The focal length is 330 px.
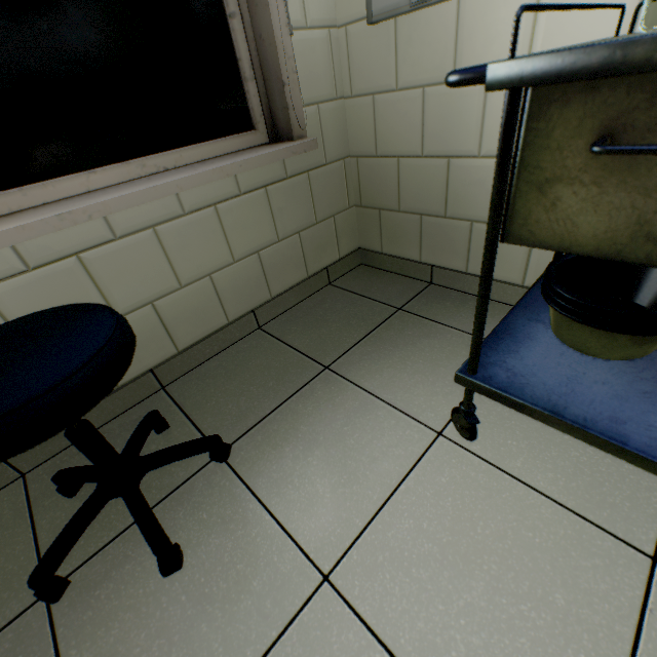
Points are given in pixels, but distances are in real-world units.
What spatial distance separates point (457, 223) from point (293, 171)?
78 cm

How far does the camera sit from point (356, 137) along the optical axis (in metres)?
1.61

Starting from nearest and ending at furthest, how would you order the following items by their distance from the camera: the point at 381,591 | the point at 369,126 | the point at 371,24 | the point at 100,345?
1. the point at 100,345
2. the point at 381,591
3. the point at 371,24
4. the point at 369,126

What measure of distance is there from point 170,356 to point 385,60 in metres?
1.50

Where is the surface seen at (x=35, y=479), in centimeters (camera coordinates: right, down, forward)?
(-98, 51, 110)

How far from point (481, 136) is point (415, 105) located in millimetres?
313

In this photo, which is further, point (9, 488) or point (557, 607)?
point (9, 488)

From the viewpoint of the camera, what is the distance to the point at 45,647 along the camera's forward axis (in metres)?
0.74

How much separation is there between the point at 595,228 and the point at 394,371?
0.83m

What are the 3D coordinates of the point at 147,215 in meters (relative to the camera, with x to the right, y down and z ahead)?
(-0.63, -0.39, 1.14)

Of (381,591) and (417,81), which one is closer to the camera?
(381,591)

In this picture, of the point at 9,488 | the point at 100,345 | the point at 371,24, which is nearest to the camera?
the point at 100,345

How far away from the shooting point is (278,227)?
5.05 ft

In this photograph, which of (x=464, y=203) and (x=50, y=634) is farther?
(x=464, y=203)

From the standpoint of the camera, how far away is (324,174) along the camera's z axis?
1624 mm

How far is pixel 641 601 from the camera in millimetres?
652

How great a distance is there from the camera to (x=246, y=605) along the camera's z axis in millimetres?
742

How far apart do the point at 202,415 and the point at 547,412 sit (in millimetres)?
1084

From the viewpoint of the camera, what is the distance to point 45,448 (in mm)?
1144

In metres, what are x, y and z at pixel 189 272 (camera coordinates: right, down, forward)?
(-0.56, -0.22, 1.31)

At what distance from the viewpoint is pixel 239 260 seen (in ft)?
4.76

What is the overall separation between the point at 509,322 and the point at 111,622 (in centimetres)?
126

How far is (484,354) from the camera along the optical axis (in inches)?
34.7
